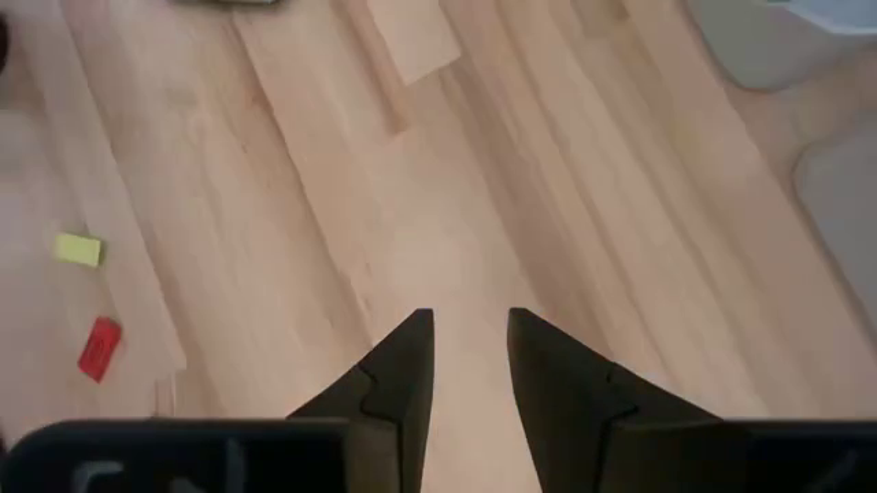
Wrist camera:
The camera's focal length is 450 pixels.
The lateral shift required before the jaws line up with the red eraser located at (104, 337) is eleven inches left.
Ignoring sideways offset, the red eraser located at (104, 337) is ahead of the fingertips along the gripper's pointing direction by eight inches.
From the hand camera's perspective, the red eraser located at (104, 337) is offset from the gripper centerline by five inches down.
